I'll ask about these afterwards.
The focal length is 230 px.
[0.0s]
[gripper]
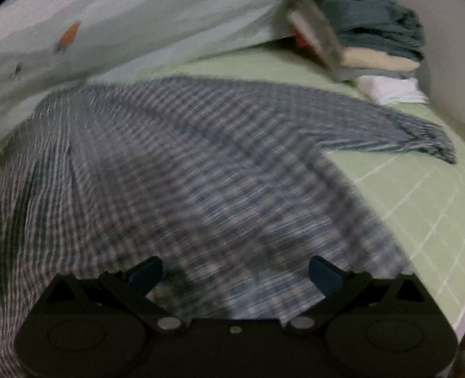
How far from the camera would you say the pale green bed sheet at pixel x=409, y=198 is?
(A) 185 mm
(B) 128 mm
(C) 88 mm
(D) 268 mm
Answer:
A
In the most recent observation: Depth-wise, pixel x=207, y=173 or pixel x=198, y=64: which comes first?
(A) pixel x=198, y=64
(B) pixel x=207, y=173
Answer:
B
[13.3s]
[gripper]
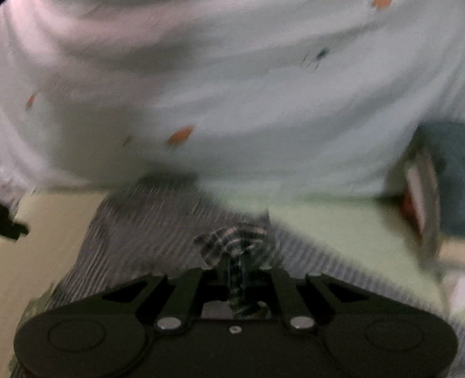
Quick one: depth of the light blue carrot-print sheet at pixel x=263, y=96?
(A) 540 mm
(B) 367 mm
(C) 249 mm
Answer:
B
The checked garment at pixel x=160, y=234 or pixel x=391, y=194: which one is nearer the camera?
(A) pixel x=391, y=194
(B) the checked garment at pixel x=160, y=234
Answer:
B
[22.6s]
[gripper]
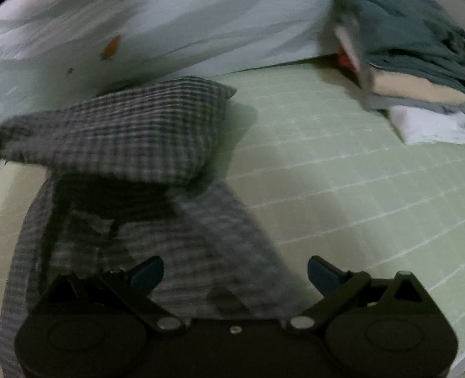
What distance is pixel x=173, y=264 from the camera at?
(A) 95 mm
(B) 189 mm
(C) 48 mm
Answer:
B
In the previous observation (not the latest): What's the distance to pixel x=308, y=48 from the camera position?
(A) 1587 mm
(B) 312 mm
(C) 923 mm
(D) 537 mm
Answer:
B
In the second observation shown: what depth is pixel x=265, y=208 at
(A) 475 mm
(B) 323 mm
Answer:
A
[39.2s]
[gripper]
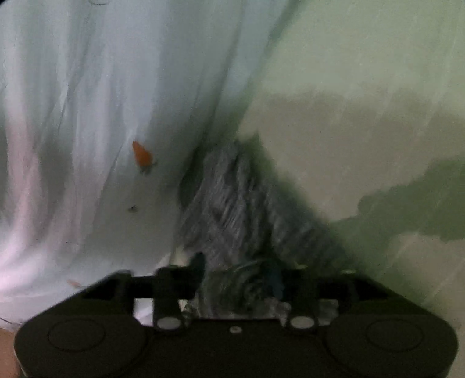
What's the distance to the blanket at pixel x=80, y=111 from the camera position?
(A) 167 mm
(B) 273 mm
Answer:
B
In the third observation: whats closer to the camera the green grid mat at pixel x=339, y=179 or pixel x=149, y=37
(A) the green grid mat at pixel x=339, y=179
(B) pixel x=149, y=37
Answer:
A
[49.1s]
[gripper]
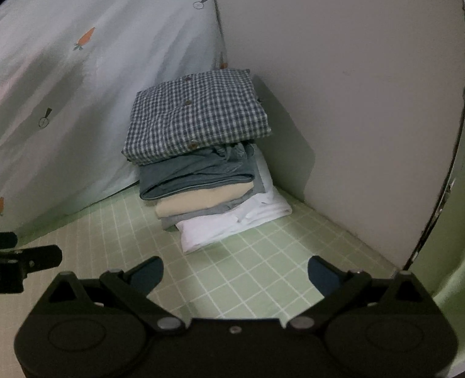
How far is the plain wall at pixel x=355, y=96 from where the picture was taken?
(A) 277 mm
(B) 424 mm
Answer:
A
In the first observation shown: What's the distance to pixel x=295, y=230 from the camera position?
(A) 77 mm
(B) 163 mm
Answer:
B
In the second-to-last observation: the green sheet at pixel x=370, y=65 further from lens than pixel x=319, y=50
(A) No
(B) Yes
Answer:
A
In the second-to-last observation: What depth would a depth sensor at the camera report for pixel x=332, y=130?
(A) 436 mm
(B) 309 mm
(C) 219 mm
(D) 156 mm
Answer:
C
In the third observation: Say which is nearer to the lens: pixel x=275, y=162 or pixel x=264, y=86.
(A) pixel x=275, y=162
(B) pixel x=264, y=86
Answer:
A
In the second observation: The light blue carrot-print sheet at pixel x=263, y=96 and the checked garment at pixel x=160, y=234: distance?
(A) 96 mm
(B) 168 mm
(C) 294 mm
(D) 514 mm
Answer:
C
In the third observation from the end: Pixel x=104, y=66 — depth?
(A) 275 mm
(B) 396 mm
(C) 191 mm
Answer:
B
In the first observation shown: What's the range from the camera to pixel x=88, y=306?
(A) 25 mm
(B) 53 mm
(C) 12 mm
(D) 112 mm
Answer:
B
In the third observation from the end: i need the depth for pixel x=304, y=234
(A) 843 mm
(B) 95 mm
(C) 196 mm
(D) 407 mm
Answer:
C
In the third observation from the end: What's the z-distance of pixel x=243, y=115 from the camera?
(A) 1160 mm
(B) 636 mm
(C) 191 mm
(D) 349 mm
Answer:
D
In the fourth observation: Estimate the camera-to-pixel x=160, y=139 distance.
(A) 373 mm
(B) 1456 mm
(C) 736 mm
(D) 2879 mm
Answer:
A
